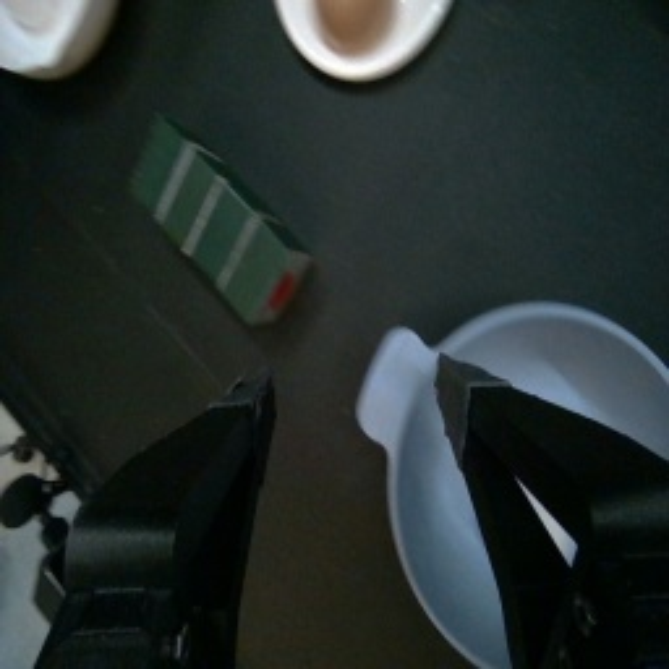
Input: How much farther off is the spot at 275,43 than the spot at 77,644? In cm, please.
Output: 17 centimeters.
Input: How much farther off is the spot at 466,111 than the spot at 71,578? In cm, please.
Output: 14 centimeters.
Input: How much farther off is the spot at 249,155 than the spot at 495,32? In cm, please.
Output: 4 centimeters.
